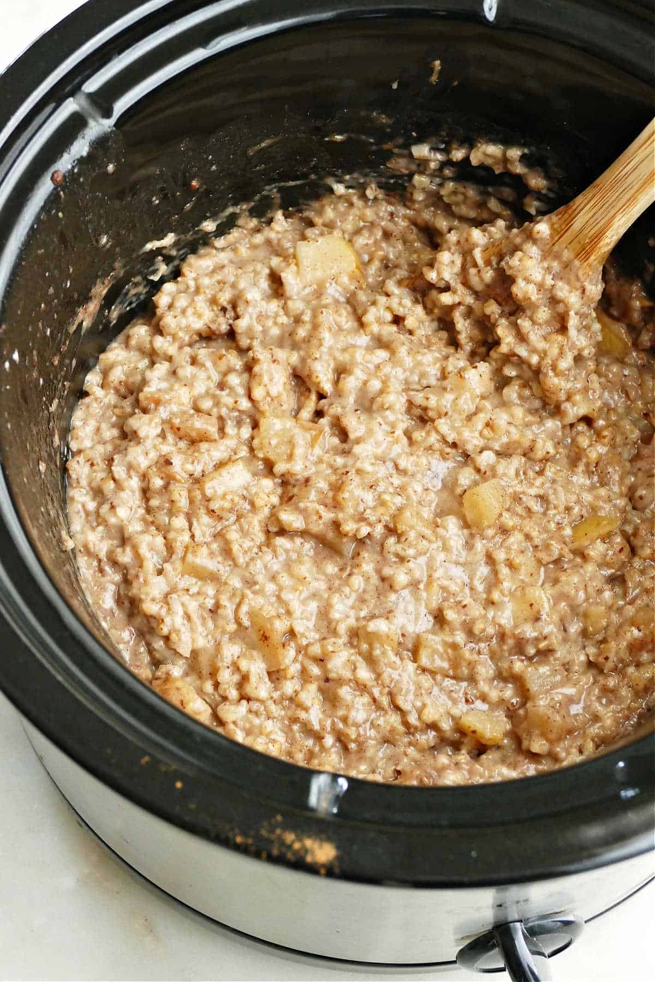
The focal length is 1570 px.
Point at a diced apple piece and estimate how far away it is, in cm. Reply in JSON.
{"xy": [272, 639], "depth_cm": 46.9}
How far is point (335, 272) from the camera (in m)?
0.53
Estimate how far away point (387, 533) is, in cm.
48.7
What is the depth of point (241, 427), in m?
0.51
